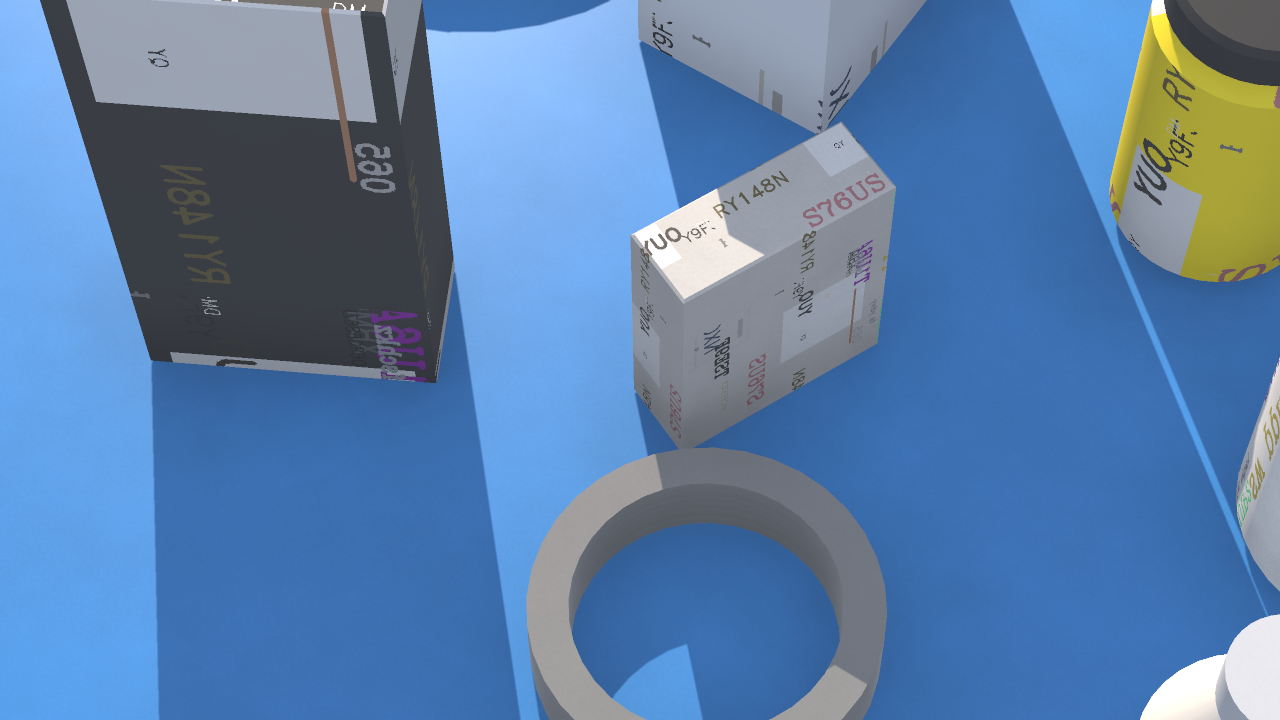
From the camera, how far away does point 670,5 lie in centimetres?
87.8

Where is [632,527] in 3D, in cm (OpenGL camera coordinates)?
(-0.2, -4.8, -80.4)

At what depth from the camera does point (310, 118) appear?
72.8 cm

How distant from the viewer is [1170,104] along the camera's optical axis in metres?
0.793

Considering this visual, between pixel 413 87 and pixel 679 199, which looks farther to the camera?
pixel 679 199

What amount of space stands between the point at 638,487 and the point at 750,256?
78 millimetres

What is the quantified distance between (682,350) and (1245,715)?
0.219 m

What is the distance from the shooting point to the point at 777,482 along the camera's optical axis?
0.794m

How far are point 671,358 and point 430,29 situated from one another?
0.177 m

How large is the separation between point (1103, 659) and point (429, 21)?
0.988ft

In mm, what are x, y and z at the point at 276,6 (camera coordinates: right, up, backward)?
(-89, 86, -689)

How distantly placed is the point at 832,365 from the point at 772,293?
0.213 feet

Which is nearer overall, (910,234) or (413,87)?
(413,87)

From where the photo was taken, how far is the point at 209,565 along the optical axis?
0.809m

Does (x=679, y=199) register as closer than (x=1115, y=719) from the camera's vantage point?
No

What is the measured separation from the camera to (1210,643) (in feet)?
2.603

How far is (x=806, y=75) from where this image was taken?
2.830 feet

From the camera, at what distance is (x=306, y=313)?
81.2 centimetres

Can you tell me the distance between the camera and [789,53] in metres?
0.859

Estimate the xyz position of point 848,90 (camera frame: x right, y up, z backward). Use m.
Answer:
(0.066, 0.085, -0.886)

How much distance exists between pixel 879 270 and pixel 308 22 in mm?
197
